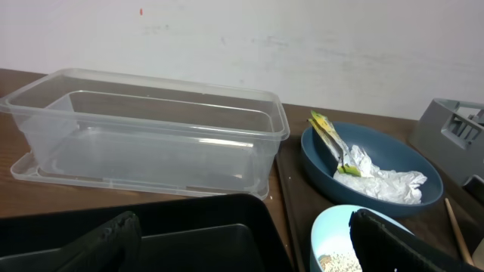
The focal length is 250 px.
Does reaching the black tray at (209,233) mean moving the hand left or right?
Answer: left
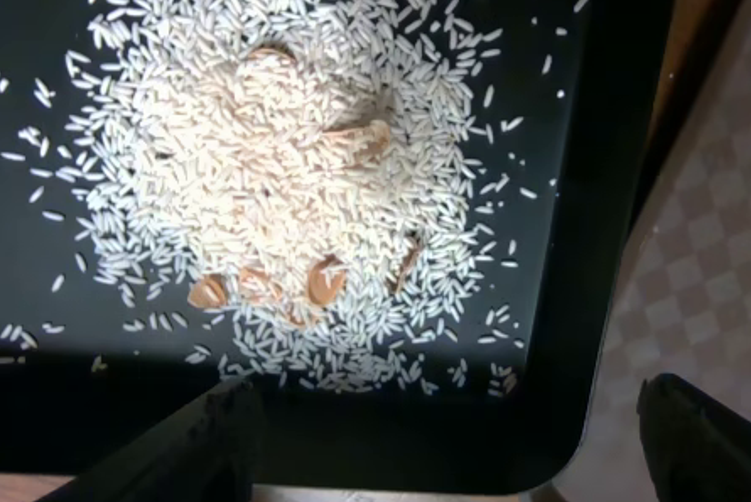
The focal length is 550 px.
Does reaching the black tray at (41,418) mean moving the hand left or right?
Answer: left
